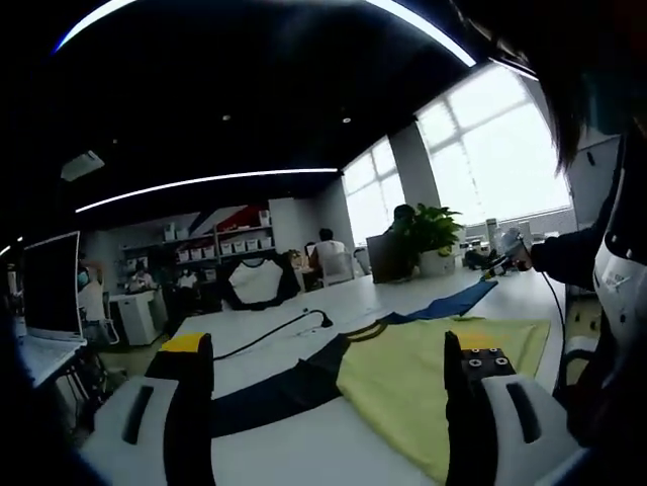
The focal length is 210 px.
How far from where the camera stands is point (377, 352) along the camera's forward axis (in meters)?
0.383

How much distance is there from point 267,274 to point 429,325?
3.192ft

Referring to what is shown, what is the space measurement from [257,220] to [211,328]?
4.832 metres

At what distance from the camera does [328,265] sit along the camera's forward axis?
9.783ft

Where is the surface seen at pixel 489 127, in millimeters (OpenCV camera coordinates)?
(1824, -1298, 1658)

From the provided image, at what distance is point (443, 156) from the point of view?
7.828ft

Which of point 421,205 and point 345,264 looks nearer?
point 421,205

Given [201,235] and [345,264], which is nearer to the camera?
[345,264]

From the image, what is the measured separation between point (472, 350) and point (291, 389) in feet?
1.087

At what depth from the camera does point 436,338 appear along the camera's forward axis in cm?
37.4

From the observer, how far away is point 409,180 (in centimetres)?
294.7

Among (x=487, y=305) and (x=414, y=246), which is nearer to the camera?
(x=487, y=305)

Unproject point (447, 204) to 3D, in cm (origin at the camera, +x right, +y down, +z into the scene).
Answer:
(154.7, -48.3, 248.6)

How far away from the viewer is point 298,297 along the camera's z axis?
112.4 centimetres

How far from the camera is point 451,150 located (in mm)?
2246

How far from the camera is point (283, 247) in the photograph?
521.4 centimetres

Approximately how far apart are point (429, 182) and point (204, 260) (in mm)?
4864
